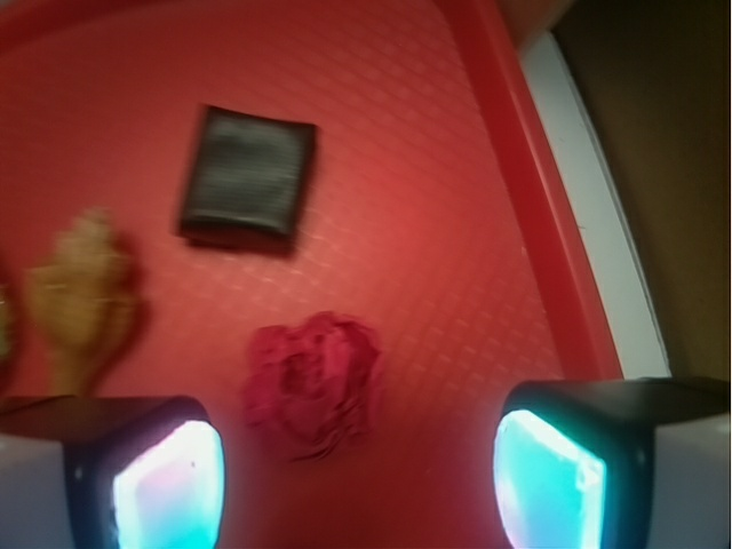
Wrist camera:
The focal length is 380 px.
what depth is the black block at The distance between the lens and the black block is 130 mm.
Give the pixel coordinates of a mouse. The camera can't see the mouse from here.
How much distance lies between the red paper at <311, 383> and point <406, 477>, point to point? The estimated distance from point <406, 477> to the red paper at <311, 383> is 69 mm.
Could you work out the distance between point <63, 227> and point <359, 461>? Measured in 3D, the distance from point <63, 227> to point <359, 461> is 146 mm.
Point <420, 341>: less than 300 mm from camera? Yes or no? yes
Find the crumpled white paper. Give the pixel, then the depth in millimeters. I can't see the crumpled white paper here.
